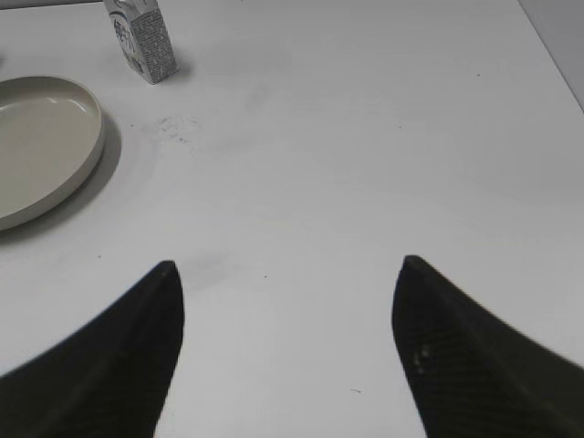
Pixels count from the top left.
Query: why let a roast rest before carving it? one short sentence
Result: Resting lets the juices redistribute so less runs out when the meat is cut.
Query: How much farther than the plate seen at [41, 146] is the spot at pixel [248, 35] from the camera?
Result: Depth-wise, the spot at pixel [248, 35] exceeds the plate seen at [41, 146] by 9.5 cm.
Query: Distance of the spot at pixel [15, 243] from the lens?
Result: From where the picture was taken, the spot at pixel [15, 243] is about 41.0 cm away.
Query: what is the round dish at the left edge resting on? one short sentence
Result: It is resting on the white tabletop.
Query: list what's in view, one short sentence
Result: A white table, part of a round beige plate, a small grey patterned box-like object and two dark gripper fingers are in view.
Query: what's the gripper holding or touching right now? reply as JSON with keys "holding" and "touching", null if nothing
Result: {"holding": null, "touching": null}
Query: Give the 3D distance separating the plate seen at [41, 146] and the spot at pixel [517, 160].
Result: The plate seen at [41, 146] and the spot at pixel [517, 160] sit about 46.6 cm from each other.
